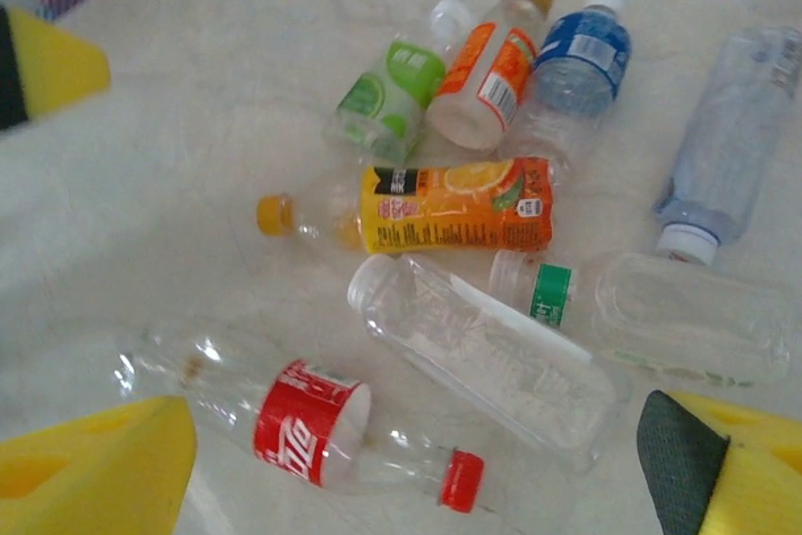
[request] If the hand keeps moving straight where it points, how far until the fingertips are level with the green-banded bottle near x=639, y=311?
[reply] 17.1 centimetres
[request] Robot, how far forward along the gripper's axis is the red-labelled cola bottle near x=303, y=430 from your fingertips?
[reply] 13.6 centimetres
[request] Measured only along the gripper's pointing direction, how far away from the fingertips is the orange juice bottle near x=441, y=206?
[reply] 23.4 centimetres
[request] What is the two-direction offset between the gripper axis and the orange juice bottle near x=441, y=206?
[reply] Right by 1.8 centimetres, then down by 6.1 centimetres
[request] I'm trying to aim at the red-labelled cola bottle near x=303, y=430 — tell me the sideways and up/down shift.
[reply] Left by 6.0 centimetres, then down by 15.1 centimetres
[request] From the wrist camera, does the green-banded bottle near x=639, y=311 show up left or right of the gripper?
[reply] Right
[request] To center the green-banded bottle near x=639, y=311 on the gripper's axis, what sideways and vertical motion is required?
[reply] Right by 12.7 centimetres, then down by 9.7 centimetres
